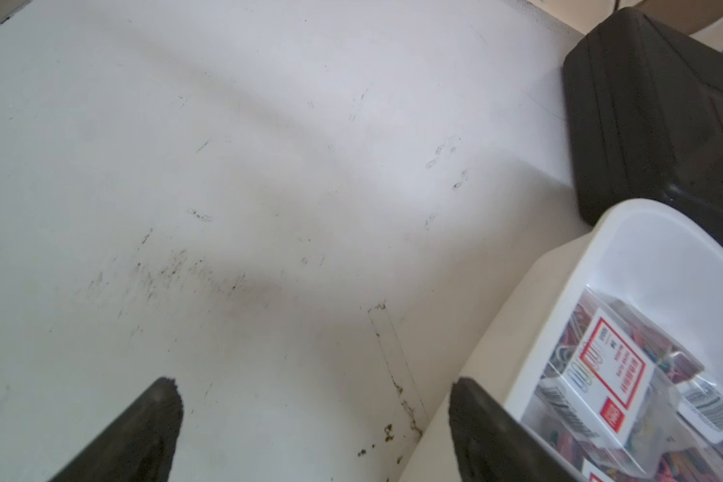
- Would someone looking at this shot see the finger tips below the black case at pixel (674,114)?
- yes
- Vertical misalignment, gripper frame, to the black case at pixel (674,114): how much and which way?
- up by 4.1 centimeters
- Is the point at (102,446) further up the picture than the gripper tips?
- no
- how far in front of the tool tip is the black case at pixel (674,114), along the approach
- 17.7 centimeters
